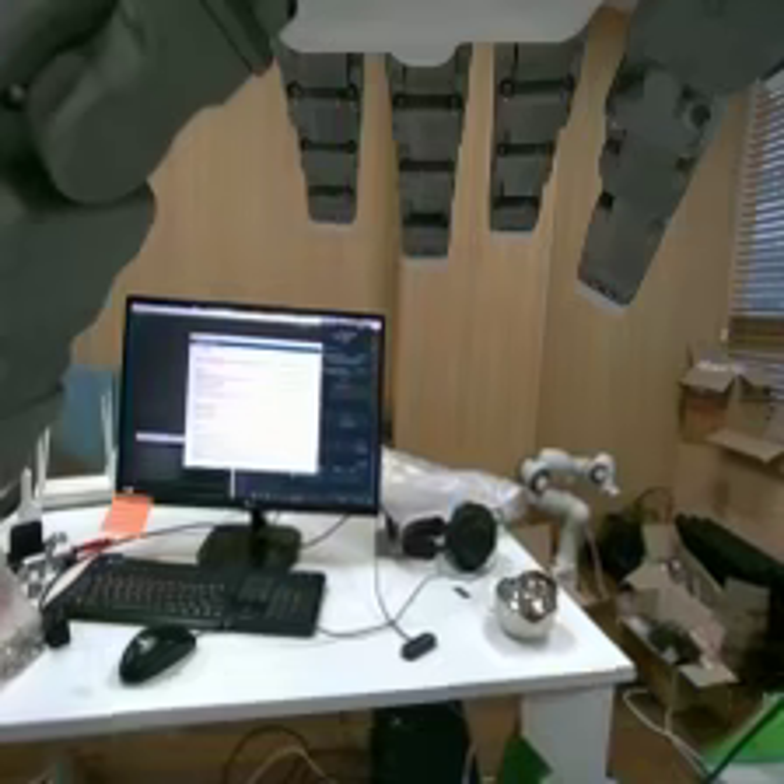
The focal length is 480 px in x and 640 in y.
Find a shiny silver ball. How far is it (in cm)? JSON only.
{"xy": [523, 603], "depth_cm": 84.7}
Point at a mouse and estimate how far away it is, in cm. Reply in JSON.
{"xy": [159, 652], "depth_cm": 69.0}
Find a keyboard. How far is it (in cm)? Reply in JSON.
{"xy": [197, 596], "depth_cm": 84.2}
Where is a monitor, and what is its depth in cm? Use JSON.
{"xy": [253, 411], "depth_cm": 100.8}
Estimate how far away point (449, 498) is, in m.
1.16
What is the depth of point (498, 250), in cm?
249.5
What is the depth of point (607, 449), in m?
3.02
